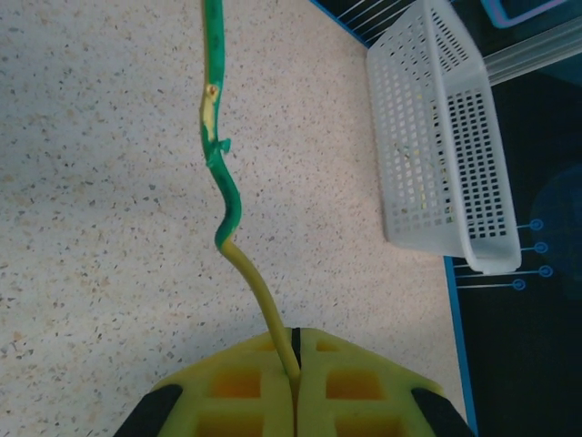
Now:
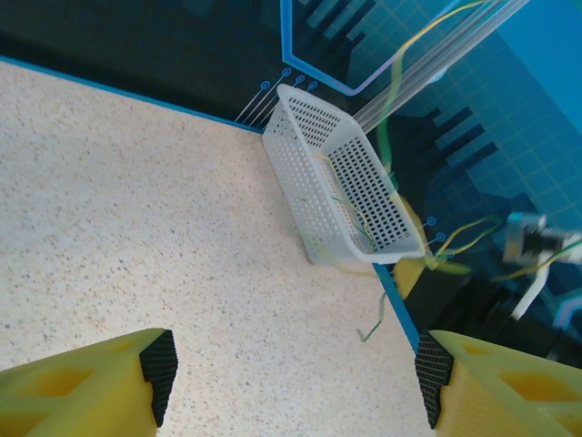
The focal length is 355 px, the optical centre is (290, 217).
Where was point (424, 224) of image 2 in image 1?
[522, 225]
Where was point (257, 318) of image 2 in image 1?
[316, 306]
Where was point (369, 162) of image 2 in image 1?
[484, 126]
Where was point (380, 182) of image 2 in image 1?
[490, 157]
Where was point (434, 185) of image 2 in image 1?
[559, 181]
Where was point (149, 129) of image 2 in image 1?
out of view
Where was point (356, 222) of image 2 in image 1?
hidden
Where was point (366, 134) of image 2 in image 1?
[492, 87]
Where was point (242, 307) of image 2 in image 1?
[301, 287]
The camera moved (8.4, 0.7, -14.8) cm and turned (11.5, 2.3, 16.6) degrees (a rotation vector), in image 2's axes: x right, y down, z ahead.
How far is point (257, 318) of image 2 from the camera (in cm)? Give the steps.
Same point in image 1: (316, 306)
Lens distortion: small
With the camera's turn undone = (316, 306) rotated by (-11.5, -2.3, -16.6) degrees = (340, 375)
Disparity in x = 340 - 257 = 83 px
Pixels from centre = 340 - 290 = 50 px
Depth = (focal length * move right - pixels from centre * move ahead) / disparity = (355 * 8.4 - 50 * (-14.8)) / 83 = (2982 - (-740)) / 83 = 3722 / 83 = 44.8 cm
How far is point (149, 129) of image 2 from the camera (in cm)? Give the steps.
Same point in image 1: out of view, so can't triangulate
Depth: about 49.4 cm
